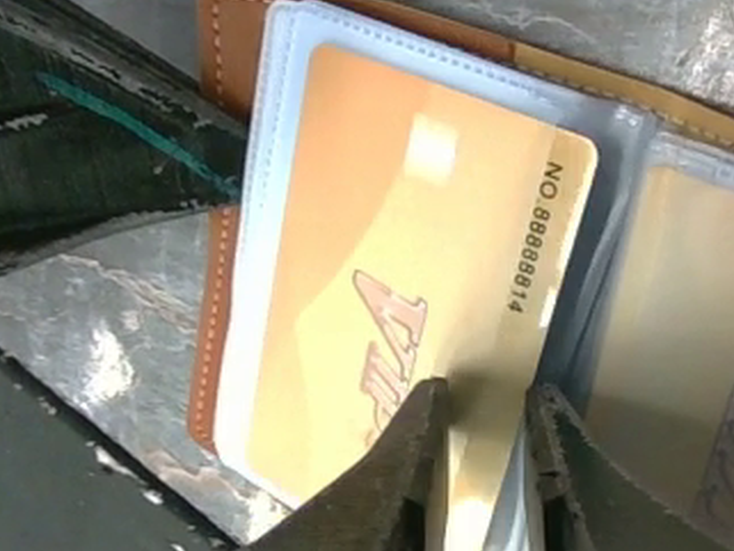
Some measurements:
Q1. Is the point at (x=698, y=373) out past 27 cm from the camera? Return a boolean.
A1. false

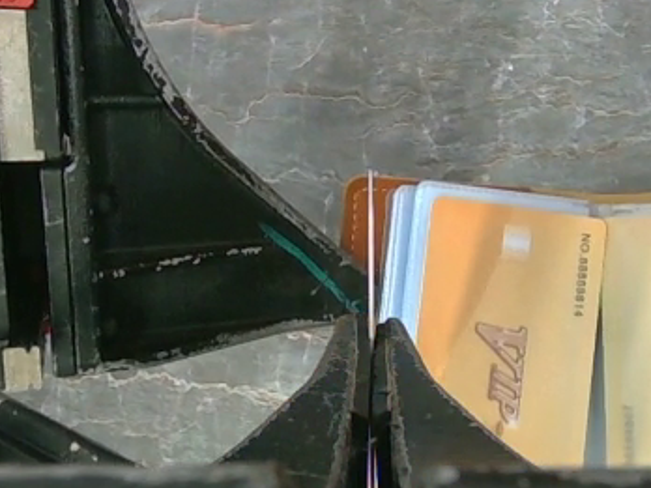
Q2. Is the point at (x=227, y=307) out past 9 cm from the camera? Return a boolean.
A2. true

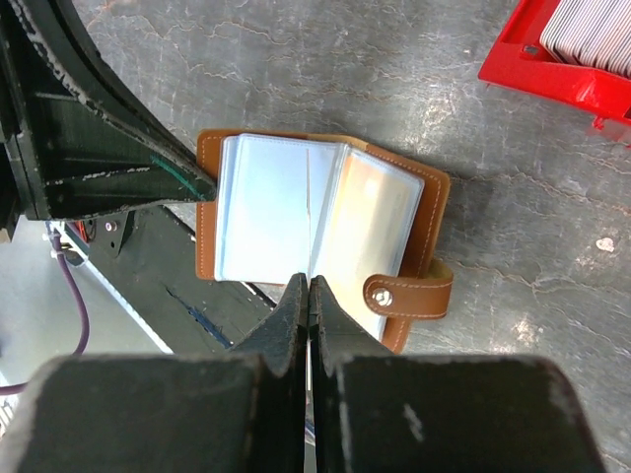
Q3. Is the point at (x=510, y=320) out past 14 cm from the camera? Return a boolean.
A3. true

